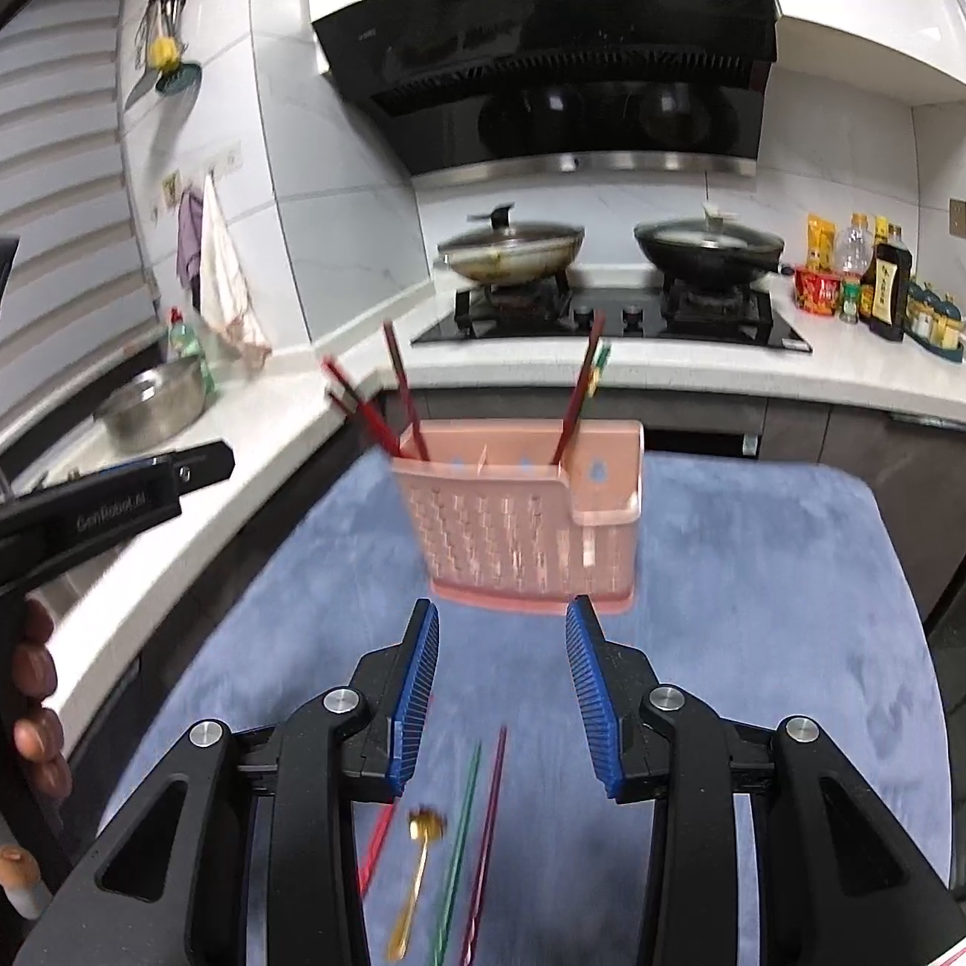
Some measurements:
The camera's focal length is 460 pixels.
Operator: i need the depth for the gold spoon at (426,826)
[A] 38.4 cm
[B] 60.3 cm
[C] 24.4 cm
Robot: [C] 24.4 cm
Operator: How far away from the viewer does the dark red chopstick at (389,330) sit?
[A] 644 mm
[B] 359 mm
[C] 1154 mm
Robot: [B] 359 mm
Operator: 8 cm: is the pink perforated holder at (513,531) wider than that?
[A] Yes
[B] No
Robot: [A] Yes
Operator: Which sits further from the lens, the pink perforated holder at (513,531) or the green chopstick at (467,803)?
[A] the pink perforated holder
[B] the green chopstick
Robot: [A] the pink perforated holder
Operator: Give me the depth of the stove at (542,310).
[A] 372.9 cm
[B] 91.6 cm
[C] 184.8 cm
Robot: [B] 91.6 cm
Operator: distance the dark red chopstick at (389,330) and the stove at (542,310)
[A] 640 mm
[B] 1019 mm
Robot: [A] 640 mm
